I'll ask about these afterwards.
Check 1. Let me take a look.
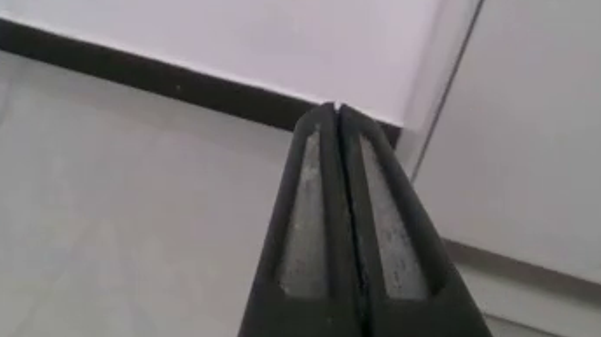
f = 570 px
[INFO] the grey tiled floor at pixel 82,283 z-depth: 0.72 meters
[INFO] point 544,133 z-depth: 0.54 meters
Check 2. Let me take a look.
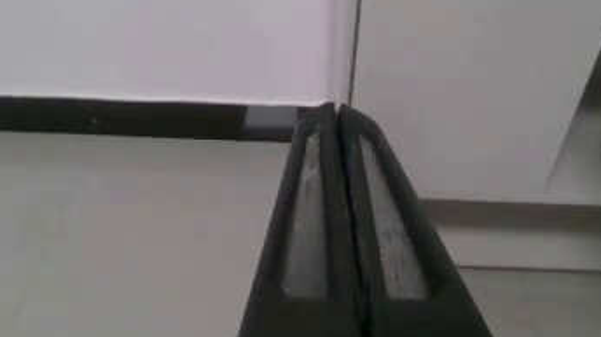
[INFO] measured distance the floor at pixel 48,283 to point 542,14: 0.63 meters
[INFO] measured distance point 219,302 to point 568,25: 0.49 meters
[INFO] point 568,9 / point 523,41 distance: 0.05 meters
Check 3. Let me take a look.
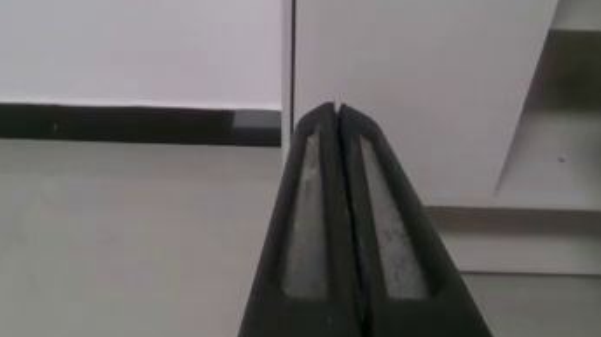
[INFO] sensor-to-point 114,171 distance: 0.84 meters
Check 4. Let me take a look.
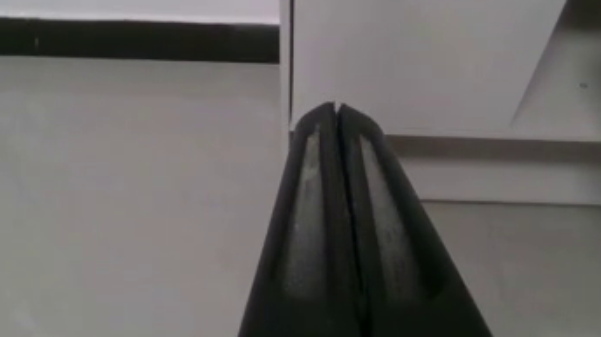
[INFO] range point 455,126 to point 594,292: 0.26 meters
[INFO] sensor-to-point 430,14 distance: 0.48 meters
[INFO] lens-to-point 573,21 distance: 0.69 meters
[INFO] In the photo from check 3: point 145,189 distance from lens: 0.82 meters
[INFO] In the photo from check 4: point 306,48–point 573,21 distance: 0.38 meters
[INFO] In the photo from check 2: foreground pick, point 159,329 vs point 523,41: point 523,41
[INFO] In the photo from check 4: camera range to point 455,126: 0.59 meters
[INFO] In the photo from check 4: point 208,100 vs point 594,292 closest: point 594,292
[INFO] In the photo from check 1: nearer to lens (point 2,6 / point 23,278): point 23,278
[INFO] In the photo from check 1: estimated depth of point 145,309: 0.71 meters
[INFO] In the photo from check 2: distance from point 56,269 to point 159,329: 0.16 meters
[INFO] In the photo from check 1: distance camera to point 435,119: 0.55 meters
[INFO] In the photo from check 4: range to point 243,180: 0.71 meters
